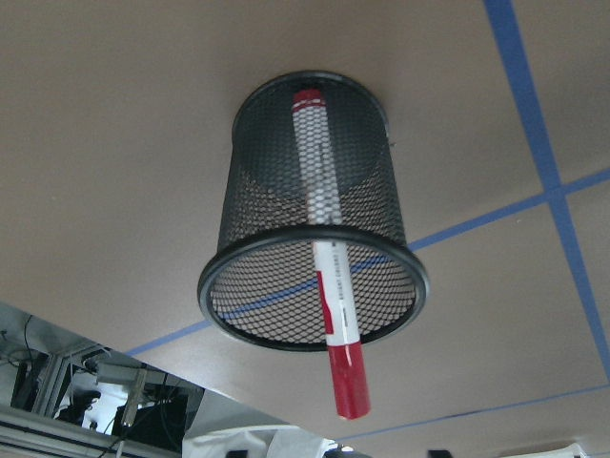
Work out how far the surface at (x=579, y=176) is from the camera's viewpoint. Answer in a sentence.
The photo places the surface at (x=579, y=176) at a depth of 257 millimetres.
Is the surface at (x=267, y=176) set back farther from the camera than the surface at (x=278, y=385)? Write 1 for yes and 0 for no.
0
What's the as-the-crow-flies distance from the surface at (x=396, y=374) to the surface at (x=520, y=352)? Answer in a sentence.
Between the surface at (x=396, y=374) and the surface at (x=520, y=352), the distance is 130 millimetres.
Please tell me the depth of the surface at (x=520, y=352) as seen from the camera. Answer in a sentence.
In this image, the depth of the surface at (x=520, y=352) is roughly 449 millimetres.
Which is the more faraway one, the surface at (x=395, y=251) or the surface at (x=396, y=374)? Answer in a sentence.
Between the surface at (x=395, y=251) and the surface at (x=396, y=374), the greater distance from the camera belongs to the surface at (x=396, y=374).
Looking at this photo, what's the depth of the surface at (x=520, y=255)? Answer in a sentence.
From the look of it, the surface at (x=520, y=255) is 316 millimetres from the camera.
How far is the surface at (x=520, y=255) located from the surface at (x=278, y=385)? Answer in a sentence.
The vector from the surface at (x=520, y=255) to the surface at (x=278, y=385) has a length of 308 millimetres.
